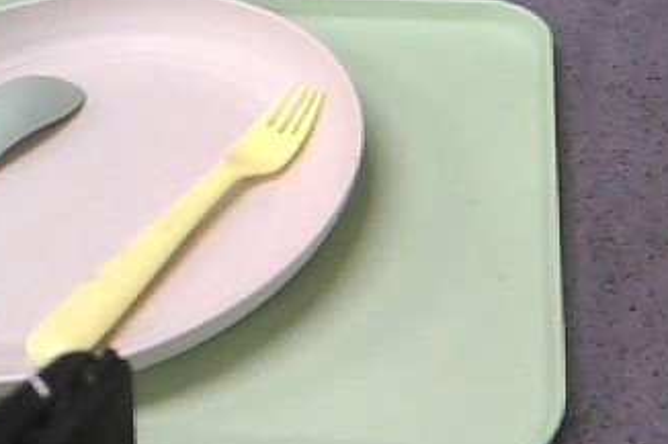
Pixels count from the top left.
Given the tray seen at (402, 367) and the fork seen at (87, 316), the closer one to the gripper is the tray.
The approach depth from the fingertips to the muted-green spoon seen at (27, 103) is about 31.0 cm.
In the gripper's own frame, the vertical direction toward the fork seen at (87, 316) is down.
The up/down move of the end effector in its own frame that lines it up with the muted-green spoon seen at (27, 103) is 6.6 cm down.
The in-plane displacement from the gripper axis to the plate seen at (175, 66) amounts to 10.8 cm left and 6.2 cm down.
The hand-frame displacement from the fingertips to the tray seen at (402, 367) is 0.1 cm left, 11.9 cm down and 19.2 cm forward.
